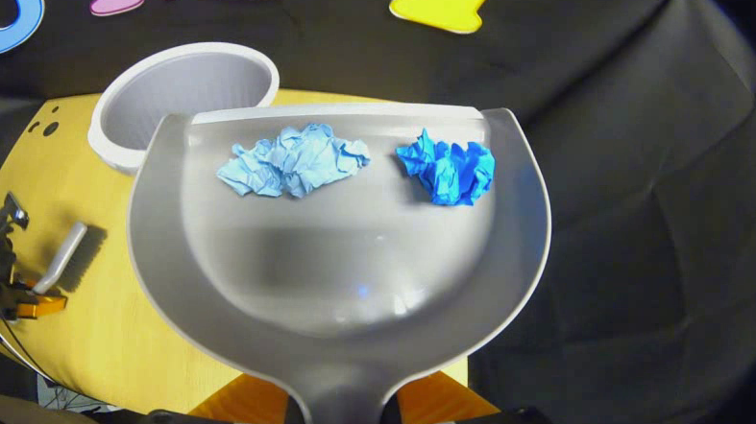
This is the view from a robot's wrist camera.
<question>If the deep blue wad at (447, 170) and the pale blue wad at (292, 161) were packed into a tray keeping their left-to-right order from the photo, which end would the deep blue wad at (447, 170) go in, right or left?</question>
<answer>right</answer>
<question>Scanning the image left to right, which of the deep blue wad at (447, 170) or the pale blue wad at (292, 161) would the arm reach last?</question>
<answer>the deep blue wad</answer>
